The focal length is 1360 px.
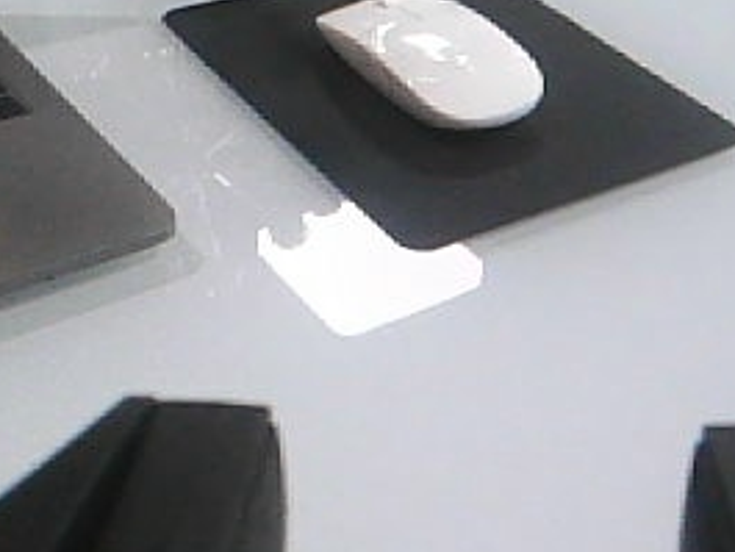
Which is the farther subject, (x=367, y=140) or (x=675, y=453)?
(x=367, y=140)

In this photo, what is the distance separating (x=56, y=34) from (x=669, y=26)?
27.0cm

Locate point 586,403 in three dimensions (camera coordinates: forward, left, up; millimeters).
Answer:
(407, -66, -38)

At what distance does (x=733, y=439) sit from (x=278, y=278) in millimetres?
348

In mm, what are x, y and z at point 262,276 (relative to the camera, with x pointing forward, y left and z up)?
(451, 34, 0)

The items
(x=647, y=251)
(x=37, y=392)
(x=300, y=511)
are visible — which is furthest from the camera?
(x=647, y=251)

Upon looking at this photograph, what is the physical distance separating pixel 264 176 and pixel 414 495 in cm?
16.3

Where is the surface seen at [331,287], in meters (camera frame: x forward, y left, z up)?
(0.448, 0.012, -0.004)

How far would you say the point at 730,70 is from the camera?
0.58 metres

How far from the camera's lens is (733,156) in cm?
52.0

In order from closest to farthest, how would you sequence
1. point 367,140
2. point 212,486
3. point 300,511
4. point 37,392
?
point 212,486
point 300,511
point 37,392
point 367,140

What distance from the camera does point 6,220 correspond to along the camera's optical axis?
455 mm

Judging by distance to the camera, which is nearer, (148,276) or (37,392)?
(37,392)

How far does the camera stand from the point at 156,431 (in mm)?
110

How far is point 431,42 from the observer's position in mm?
534

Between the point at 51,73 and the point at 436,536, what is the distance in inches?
11.07

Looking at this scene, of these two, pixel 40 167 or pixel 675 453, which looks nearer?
pixel 675 453

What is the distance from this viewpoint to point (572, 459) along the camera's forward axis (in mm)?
388

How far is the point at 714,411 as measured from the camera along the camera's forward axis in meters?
0.40

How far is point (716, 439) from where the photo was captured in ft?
0.35

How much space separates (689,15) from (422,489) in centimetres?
33.1

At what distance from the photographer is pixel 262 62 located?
564 mm

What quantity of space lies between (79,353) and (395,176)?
0.14 m
